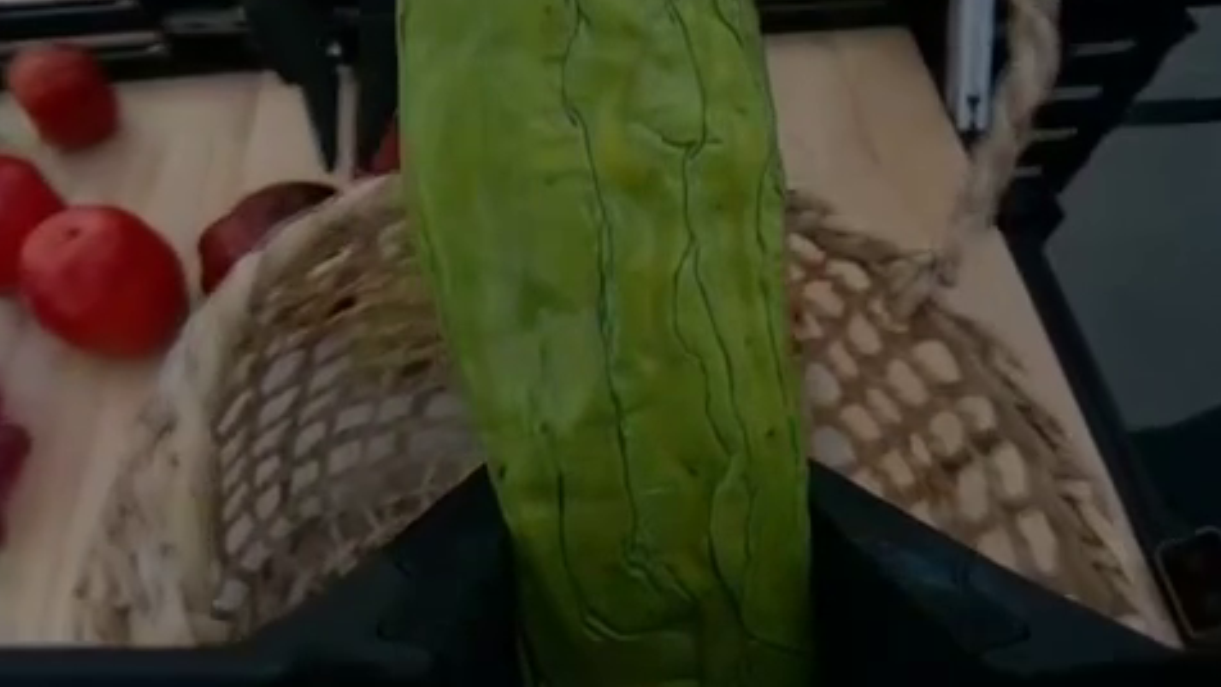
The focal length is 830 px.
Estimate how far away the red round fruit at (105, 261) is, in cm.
45.1
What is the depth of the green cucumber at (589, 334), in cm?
8.8
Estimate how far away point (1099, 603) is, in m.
0.233
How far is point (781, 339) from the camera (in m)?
0.089
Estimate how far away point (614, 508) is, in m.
0.084
